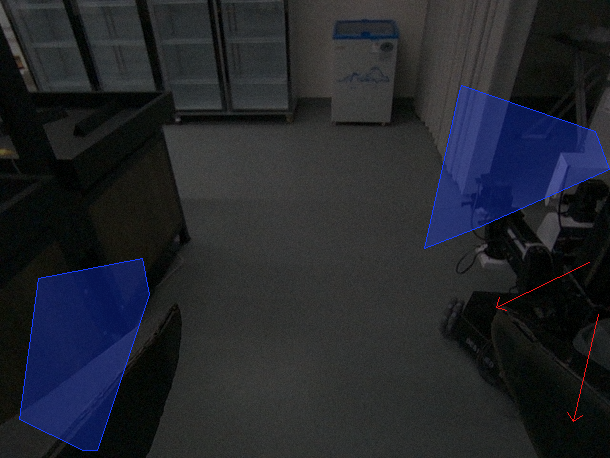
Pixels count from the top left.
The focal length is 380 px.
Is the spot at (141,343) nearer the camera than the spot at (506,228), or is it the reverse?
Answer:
The spot at (141,343)
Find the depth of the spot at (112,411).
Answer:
Roughly 2.8 in
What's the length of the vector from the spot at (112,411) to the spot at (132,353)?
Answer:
Roughly 0.4 in
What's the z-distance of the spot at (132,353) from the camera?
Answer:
Roughly 3.1 in
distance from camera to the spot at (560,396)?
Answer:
Roughly 3.0 in
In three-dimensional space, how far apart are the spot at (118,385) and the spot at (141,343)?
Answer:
Roughly 0.4 in
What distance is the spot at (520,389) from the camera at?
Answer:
Roughly 3.5 in
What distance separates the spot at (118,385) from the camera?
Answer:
Roughly 2.8 in
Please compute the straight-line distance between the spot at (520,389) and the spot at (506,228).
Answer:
Roughly 42.2 in
